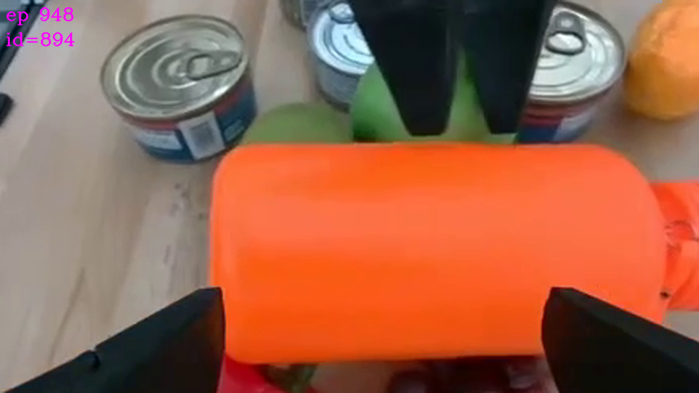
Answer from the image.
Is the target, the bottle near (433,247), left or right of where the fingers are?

right

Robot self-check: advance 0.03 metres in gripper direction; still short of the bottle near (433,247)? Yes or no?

yes

